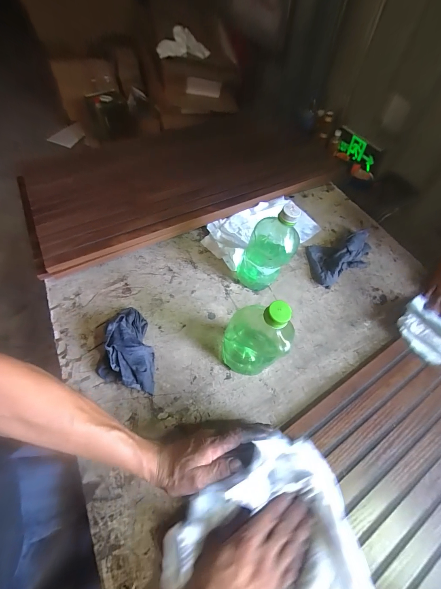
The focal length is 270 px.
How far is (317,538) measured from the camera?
1.106 ft

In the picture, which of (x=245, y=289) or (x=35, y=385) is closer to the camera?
(x=35, y=385)

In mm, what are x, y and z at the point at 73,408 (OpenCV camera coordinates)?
(-175, 136, 317)

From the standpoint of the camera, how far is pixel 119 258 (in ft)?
1.959

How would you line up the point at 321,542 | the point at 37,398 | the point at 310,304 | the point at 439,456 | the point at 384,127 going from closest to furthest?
the point at 37,398, the point at 321,542, the point at 439,456, the point at 310,304, the point at 384,127

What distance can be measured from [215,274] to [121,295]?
0.202m

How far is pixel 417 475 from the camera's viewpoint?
0.385 m

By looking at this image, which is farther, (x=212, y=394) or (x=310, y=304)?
(x=310, y=304)

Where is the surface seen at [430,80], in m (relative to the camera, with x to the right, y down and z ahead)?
(0.752, -0.764, 0.949)

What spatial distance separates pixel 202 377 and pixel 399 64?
1313 millimetres

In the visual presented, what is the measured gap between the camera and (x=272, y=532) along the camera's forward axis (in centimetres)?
32.3

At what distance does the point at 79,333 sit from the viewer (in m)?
0.502

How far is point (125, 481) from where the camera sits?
15.04 inches

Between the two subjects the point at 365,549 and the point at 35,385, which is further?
the point at 365,549

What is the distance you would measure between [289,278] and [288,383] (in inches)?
8.70

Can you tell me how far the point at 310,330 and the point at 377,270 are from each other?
0.750ft

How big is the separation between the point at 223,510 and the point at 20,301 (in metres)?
1.654

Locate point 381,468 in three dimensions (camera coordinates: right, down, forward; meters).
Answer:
(0.237, 0.255, 0.389)

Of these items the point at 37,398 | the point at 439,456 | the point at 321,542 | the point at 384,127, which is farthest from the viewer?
the point at 384,127

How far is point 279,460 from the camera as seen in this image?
375 mm

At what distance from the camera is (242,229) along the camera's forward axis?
2.004 ft

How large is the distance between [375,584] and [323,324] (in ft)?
1.166

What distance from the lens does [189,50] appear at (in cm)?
204.7
